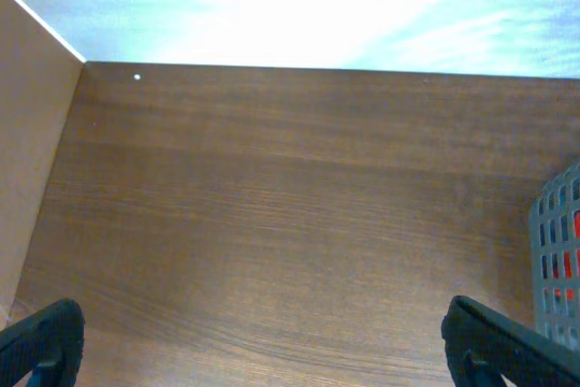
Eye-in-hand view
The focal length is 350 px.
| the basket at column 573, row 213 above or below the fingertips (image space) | above |
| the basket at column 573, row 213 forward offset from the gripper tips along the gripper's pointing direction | 23.5cm |
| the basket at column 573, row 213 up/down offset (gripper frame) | 9.8cm down |
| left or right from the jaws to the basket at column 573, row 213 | right |
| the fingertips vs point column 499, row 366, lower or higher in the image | higher |
